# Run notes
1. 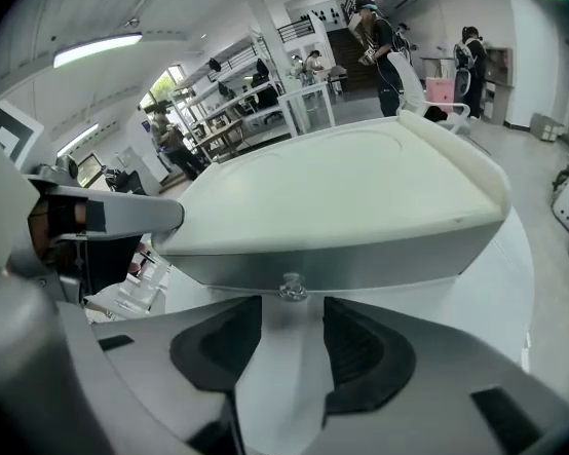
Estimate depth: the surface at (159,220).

About 10.4 cm.

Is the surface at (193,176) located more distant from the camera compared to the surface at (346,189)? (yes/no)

Yes.

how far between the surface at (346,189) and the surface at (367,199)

About 1.4 cm.

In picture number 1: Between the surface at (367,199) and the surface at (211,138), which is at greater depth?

The surface at (211,138).

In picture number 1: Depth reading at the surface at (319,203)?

About 8.1 cm.

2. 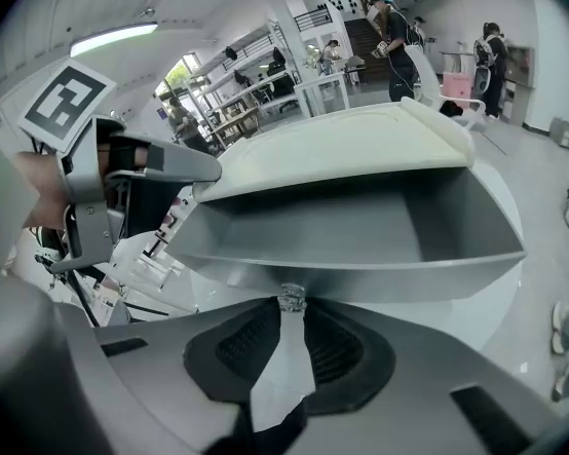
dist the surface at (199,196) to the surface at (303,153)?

About 11.4 cm.

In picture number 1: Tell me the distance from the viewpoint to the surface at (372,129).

About 11.6 cm.

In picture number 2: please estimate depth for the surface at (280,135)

About 18.0 cm.

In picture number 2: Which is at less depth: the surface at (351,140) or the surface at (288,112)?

The surface at (351,140).

